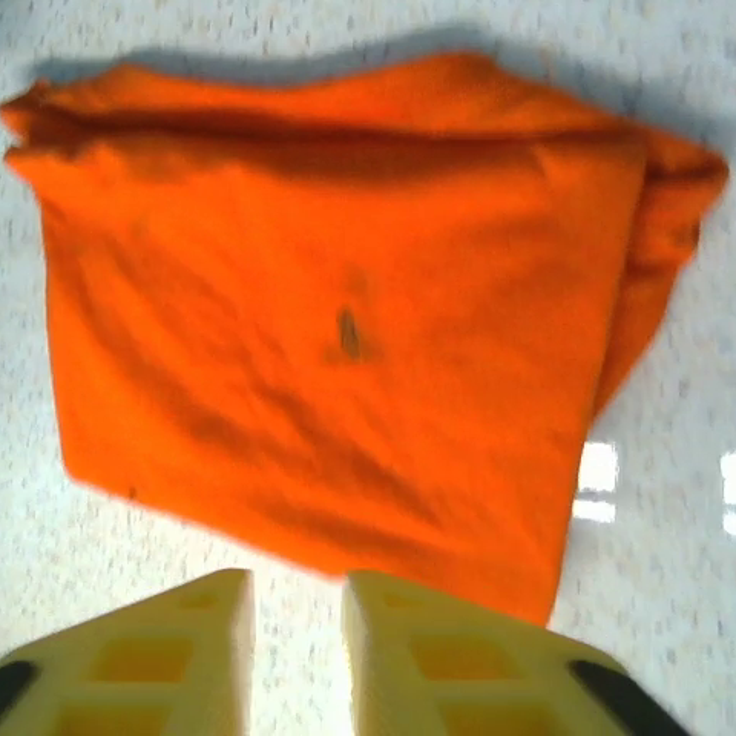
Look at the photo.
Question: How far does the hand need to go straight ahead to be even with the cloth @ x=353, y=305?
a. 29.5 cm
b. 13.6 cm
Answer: b. 13.6 cm

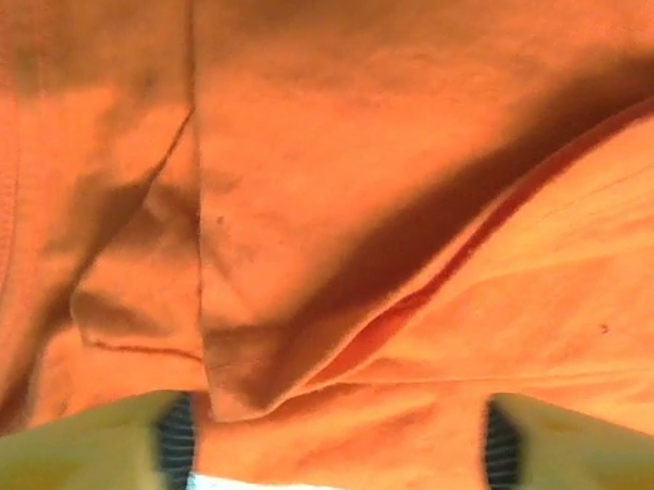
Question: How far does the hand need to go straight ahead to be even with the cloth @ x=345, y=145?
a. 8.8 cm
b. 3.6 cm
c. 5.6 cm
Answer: c. 5.6 cm

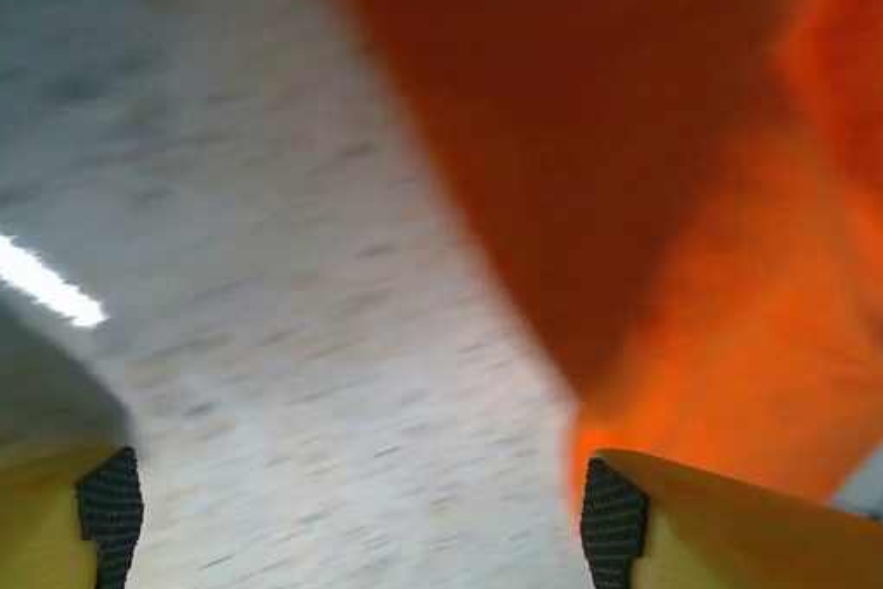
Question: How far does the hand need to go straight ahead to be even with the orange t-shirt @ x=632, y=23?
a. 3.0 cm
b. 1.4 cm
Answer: a. 3.0 cm

